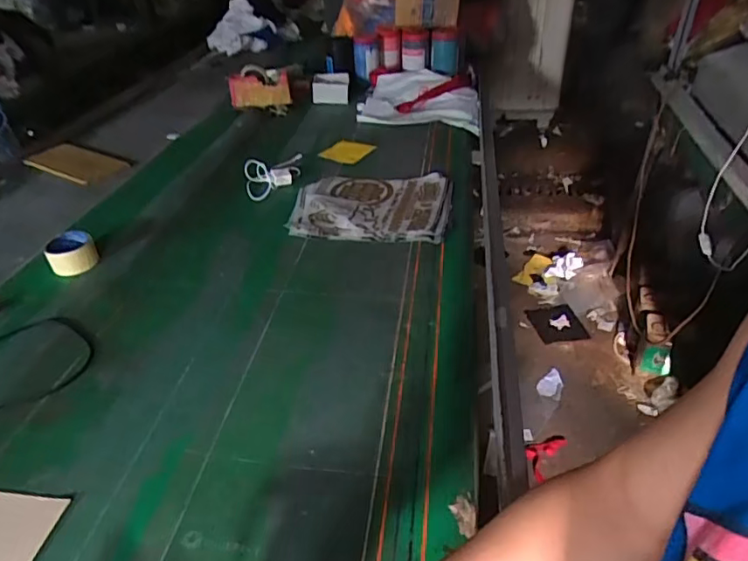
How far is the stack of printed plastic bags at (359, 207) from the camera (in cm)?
118.2
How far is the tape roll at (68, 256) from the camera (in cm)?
103.5
